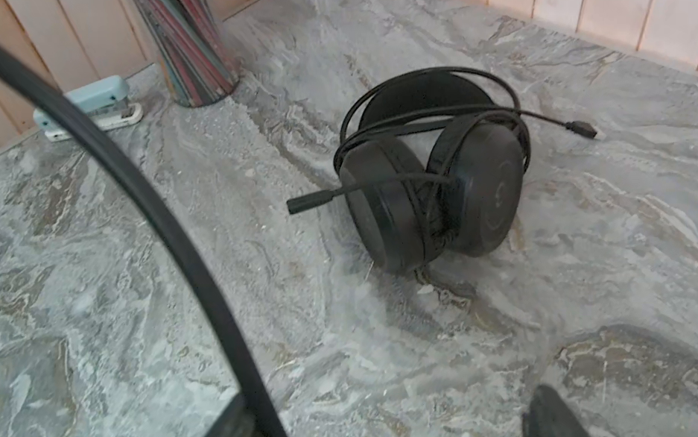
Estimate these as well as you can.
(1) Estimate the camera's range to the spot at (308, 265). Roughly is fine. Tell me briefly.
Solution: The distance between the lens and the spot at (308, 265) is 17 in.
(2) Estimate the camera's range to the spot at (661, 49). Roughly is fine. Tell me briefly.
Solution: The distance between the lens and the spot at (661, 49) is 22 in.
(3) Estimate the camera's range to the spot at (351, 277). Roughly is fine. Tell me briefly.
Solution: The distance between the lens and the spot at (351, 277) is 17 in.
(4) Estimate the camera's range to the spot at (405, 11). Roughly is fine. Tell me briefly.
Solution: The distance between the lens and the spot at (405, 11) is 26 in.
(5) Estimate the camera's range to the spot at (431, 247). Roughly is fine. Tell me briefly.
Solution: The distance between the lens and the spot at (431, 247) is 14 in.
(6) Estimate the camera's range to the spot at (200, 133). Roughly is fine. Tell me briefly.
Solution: The distance between the lens and the spot at (200, 133) is 22 in.
